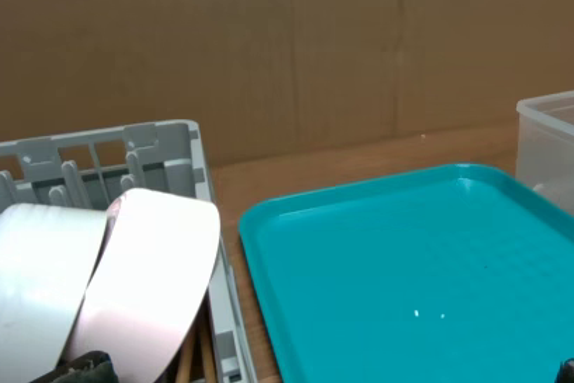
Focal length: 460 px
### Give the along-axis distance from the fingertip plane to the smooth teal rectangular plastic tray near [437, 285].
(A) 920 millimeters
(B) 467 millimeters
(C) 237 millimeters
(C) 237 millimeters

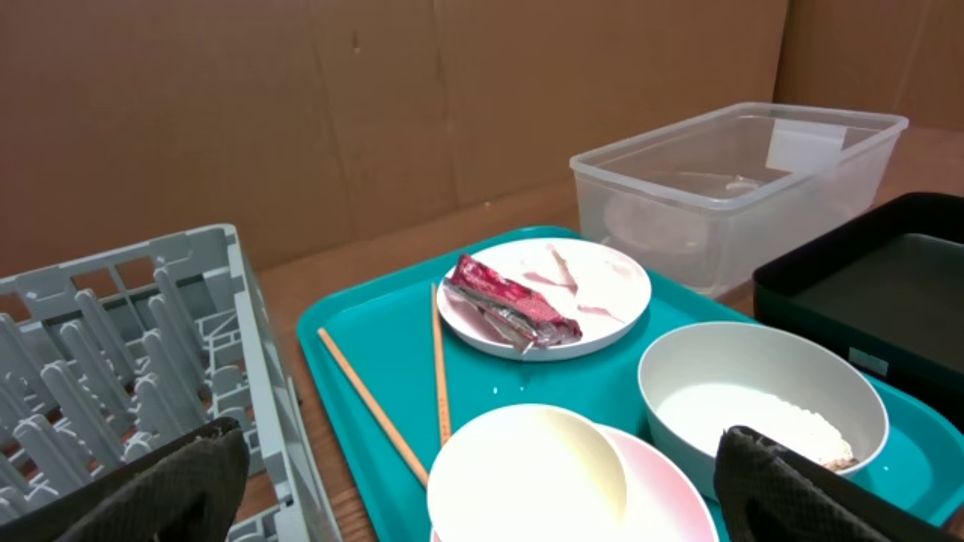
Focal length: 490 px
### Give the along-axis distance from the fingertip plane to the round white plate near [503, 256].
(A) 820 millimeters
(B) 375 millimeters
(B) 375 millimeters

